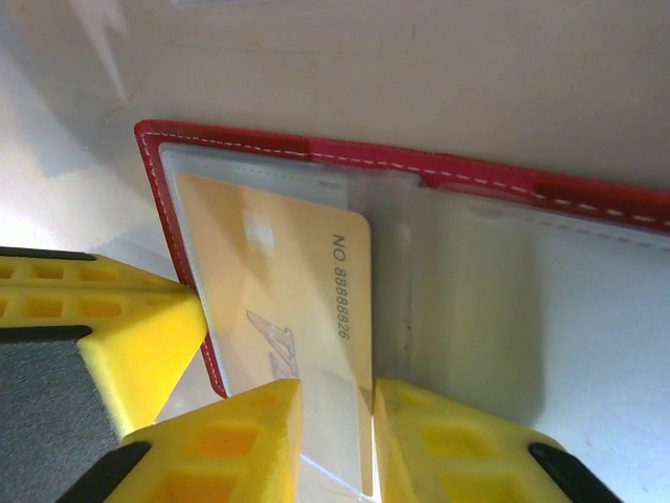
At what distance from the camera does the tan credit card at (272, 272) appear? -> Close to 9.3cm.
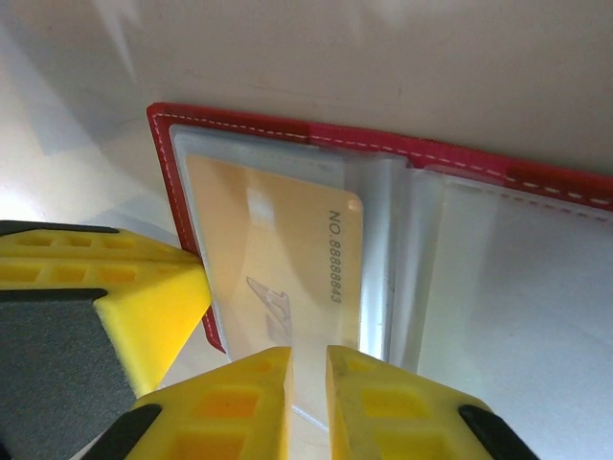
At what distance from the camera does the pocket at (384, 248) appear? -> Close to 7.9cm.
